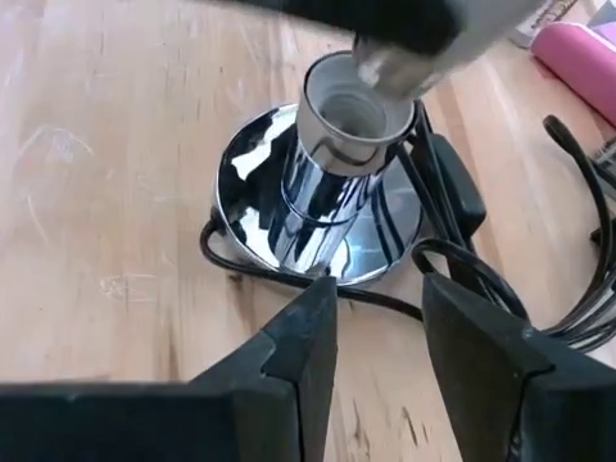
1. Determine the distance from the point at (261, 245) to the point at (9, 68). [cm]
15.1
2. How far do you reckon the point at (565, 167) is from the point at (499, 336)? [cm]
22.8
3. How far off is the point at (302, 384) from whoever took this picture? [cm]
6.5
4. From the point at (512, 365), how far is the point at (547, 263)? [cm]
18.2
